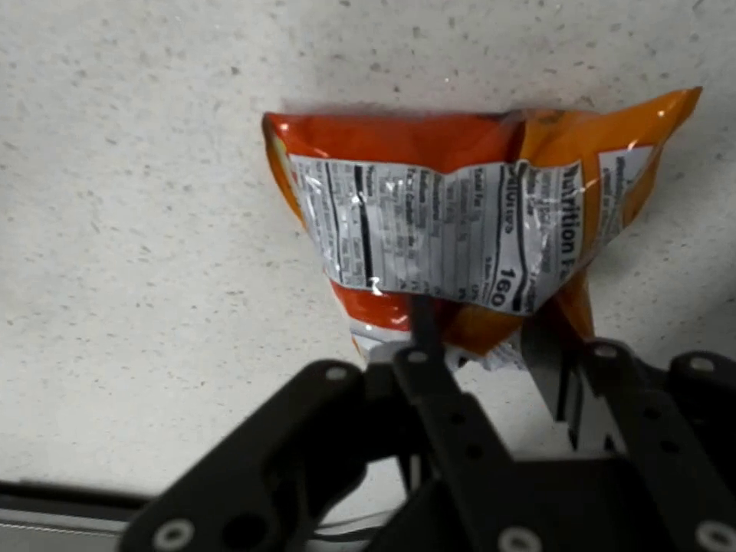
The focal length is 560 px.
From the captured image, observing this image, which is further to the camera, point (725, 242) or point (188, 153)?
point (725, 242)

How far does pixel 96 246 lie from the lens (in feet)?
0.70

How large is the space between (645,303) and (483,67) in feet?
0.45

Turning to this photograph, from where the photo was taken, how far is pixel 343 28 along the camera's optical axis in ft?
0.49

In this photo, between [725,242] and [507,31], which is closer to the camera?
[507,31]

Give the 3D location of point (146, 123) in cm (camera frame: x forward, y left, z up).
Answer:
(17.2, 6.8, 4.7)

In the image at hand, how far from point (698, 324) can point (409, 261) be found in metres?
0.17

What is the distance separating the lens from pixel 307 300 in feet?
0.78

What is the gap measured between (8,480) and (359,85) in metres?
0.38

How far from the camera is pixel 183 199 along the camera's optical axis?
195 millimetres

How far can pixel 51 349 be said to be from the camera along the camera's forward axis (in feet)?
0.87

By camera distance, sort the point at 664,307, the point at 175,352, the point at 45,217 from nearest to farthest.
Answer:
the point at 45,217 < the point at 664,307 < the point at 175,352

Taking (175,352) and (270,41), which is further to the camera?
(175,352)

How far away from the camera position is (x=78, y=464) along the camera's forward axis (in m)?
0.36

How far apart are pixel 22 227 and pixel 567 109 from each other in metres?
0.19

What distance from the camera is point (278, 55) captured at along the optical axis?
0.511 feet

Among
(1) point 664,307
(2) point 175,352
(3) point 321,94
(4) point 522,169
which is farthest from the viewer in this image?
(2) point 175,352

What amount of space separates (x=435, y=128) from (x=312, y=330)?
0.420 feet

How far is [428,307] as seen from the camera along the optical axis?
0.15 metres

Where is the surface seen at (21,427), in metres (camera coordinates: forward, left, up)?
(0.325, 0.198, -0.086)

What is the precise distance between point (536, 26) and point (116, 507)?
401 millimetres

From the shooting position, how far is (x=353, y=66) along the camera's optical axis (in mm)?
158

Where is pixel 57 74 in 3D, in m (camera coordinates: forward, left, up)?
(0.160, 0.088, 0.057)
